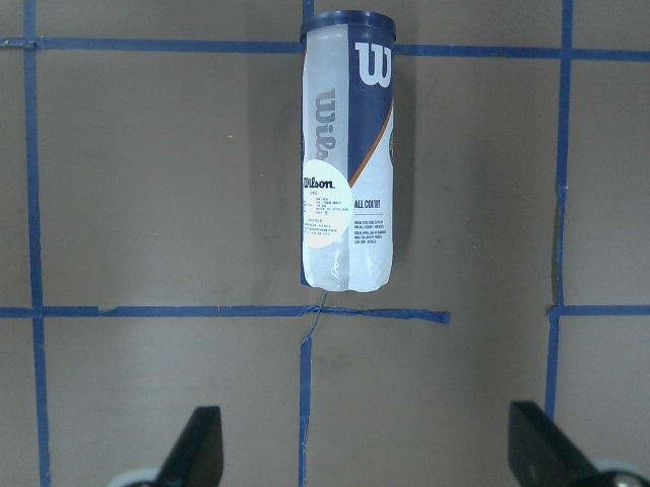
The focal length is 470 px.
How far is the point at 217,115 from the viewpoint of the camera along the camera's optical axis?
0.420m

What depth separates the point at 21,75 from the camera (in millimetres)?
409

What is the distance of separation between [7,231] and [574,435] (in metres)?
0.566

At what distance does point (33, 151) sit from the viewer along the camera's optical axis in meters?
0.415

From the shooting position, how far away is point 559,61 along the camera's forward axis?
16.84 inches

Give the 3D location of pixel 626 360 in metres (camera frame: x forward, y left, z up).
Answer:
(0.456, -0.291, -0.112)

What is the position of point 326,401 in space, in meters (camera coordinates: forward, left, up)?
(0.448, 0.000, -0.148)

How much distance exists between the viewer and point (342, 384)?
44.7 centimetres

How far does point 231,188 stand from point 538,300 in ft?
1.006

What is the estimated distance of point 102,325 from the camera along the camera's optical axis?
0.432 m

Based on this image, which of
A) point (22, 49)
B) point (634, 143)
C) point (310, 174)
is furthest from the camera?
point (634, 143)

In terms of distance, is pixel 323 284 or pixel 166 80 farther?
pixel 166 80

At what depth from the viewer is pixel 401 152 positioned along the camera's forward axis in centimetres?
43.0

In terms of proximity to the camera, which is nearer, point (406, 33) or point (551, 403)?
point (406, 33)

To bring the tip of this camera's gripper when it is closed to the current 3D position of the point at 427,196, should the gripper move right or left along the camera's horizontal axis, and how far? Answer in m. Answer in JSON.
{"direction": "right", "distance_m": 0.081}

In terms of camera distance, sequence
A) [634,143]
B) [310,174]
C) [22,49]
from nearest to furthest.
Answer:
[310,174] < [22,49] < [634,143]

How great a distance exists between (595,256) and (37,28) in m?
0.545

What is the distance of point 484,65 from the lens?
0.426 meters

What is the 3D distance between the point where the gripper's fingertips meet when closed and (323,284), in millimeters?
218

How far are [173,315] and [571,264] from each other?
1.232 feet

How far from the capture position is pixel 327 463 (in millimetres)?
453

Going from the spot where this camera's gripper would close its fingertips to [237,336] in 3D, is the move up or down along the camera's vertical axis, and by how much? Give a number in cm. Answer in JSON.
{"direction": "down", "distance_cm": 2.7}

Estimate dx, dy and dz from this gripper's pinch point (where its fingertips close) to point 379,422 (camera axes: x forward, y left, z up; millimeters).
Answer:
(291, -39, -112)

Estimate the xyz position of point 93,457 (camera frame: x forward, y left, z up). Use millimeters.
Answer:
(442, 219, -200)

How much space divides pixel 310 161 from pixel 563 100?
0.810ft

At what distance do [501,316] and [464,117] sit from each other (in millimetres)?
189
